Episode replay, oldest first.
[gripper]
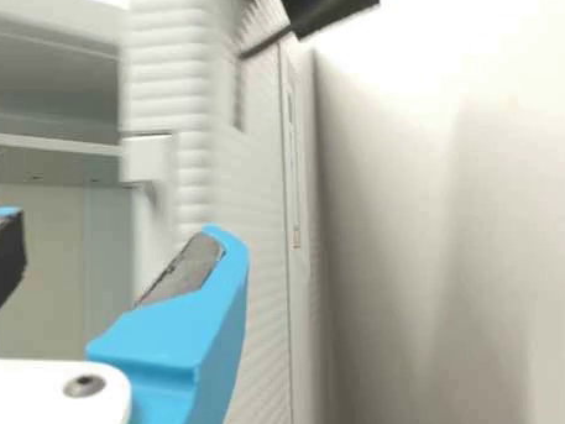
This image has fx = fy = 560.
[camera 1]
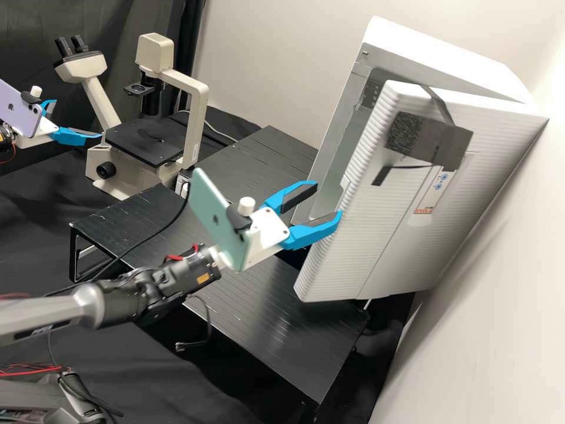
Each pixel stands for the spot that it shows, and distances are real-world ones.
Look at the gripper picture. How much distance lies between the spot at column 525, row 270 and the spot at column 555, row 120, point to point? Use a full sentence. The real-world distance between the spot at column 525, row 270 and the spot at column 555, row 120 is approximately 11.1 cm.
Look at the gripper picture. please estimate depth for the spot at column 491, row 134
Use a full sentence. The range from the camera to the spot at column 491, row 134 is 43.7 cm.
